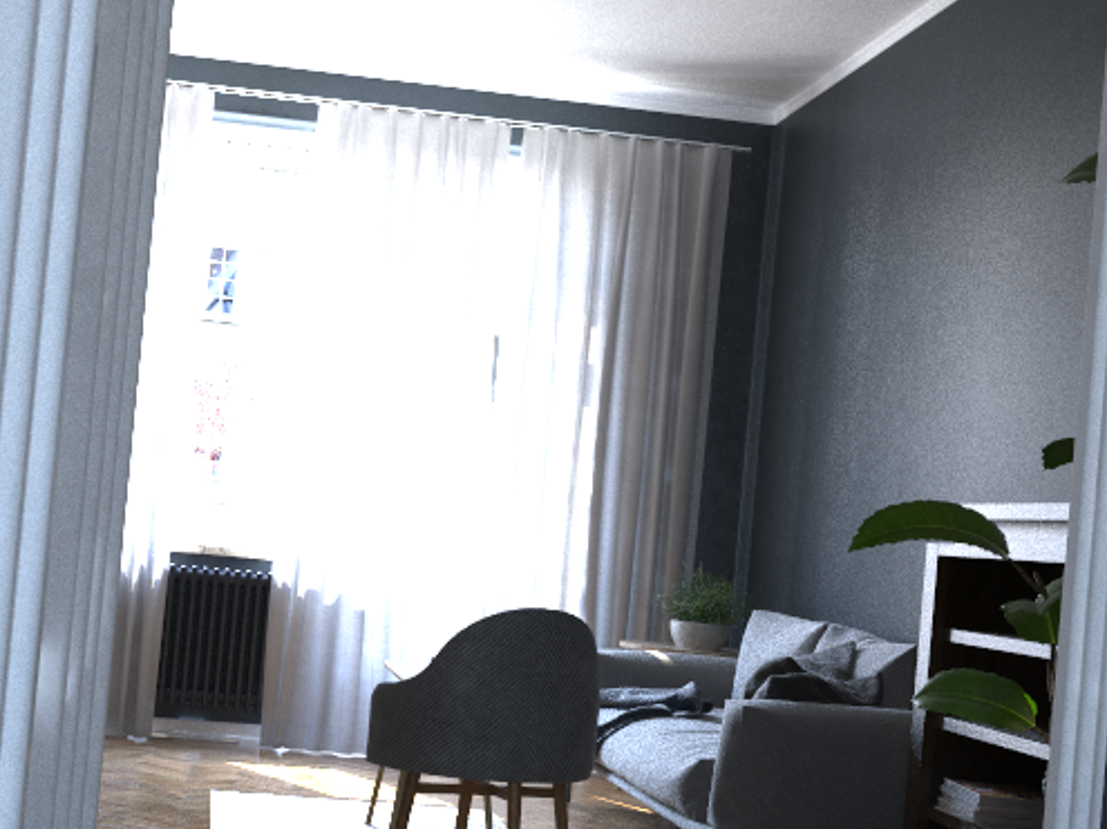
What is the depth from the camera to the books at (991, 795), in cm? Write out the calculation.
Edge pixels: (938, 794), (1041, 805)
Actual size across the line of sight ≈ 26.5 cm
Size in the image = √((1041 − 938)² + (805 − 794)²) = 104 px
Focal length ≈ 1980 px
Depth = focal length × actual size ÷ size in the image = 1980 × 26.5 ÷ 104 = 504.5 cm
